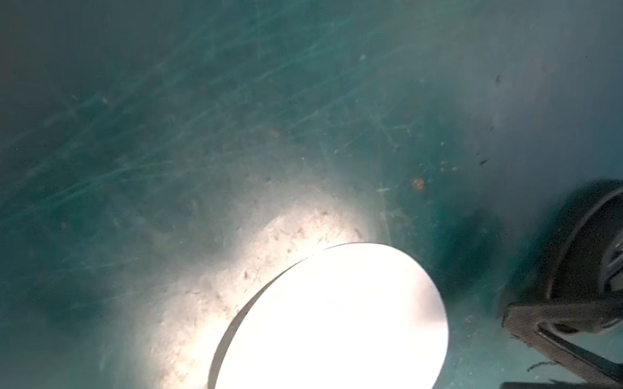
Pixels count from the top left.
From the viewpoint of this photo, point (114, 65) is 4 in away.
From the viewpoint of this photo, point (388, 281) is 6 in away.
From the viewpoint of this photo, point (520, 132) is 7 in away.
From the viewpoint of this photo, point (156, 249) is 4 in away.
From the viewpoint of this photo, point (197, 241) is 5 in away.
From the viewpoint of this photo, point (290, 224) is 5 in away.
